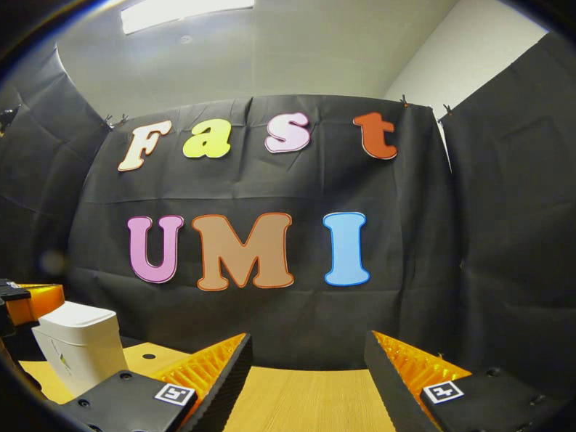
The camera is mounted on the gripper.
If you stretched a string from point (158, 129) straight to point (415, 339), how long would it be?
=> 170.7 cm
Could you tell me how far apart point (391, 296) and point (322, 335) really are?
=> 28.6 cm
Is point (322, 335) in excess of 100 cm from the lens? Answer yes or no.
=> No
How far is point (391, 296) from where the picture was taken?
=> 73.1 cm
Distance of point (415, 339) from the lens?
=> 65.6 cm
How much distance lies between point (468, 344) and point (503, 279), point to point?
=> 31.2 cm
